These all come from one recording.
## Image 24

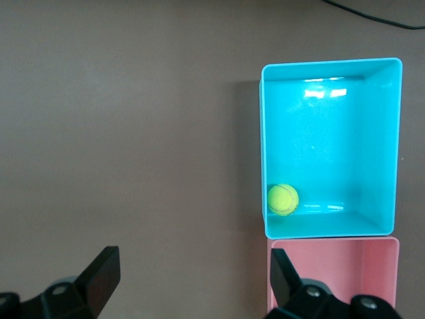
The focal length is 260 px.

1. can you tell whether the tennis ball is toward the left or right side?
right
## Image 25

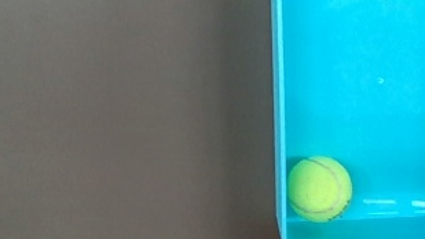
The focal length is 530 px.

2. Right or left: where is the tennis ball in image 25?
right
